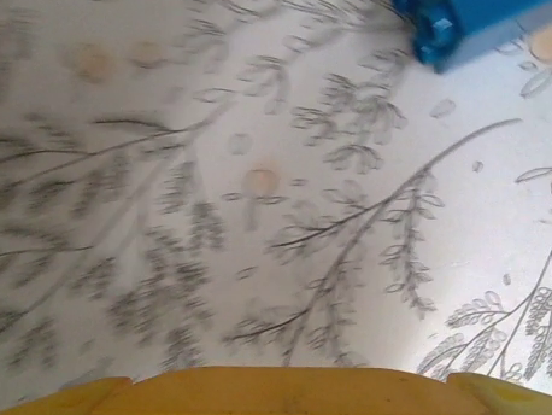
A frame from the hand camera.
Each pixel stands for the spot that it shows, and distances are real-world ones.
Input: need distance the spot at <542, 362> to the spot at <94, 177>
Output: They're about 14.9 cm apart.
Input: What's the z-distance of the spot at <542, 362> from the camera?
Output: That's 13.3 cm.
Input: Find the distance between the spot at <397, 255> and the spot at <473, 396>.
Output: Straight line: 6.4 cm.
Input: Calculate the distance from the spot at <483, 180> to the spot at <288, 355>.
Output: Estimated: 7.9 cm.
